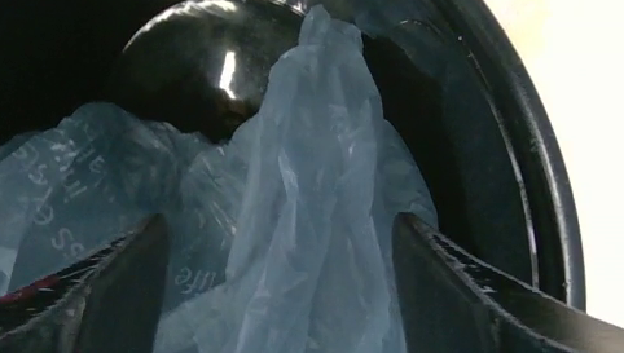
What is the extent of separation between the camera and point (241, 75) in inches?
10.53

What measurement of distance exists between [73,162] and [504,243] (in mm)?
173

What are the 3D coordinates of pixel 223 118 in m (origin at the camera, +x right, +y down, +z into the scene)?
(-0.044, -0.029, 0.275)

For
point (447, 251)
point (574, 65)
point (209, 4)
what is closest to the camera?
point (447, 251)

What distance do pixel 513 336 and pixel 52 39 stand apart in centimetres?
22.4

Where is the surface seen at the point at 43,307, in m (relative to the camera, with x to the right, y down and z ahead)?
(-0.040, 0.019, 0.083)

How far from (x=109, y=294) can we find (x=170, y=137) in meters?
0.18

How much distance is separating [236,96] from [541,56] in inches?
8.46

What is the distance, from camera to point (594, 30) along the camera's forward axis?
1.187ft

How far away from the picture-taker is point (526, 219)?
0.12 meters

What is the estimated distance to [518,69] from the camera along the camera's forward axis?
10.6 centimetres

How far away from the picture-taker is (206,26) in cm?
26.4

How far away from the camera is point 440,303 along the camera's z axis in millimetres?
106

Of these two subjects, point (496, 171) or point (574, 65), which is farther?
point (574, 65)

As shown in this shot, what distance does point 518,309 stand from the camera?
3.40 inches

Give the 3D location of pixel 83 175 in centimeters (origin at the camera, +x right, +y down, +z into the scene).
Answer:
(-9.5, -0.1, 22.9)

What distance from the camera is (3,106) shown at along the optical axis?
0.764ft

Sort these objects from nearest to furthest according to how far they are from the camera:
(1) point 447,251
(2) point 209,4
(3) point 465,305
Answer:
(3) point 465,305
(1) point 447,251
(2) point 209,4

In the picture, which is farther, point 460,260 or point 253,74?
point 253,74

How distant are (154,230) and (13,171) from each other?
4.10 inches

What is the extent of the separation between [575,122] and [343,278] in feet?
0.92

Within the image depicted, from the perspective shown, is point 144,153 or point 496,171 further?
point 144,153

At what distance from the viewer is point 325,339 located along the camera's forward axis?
0.16m
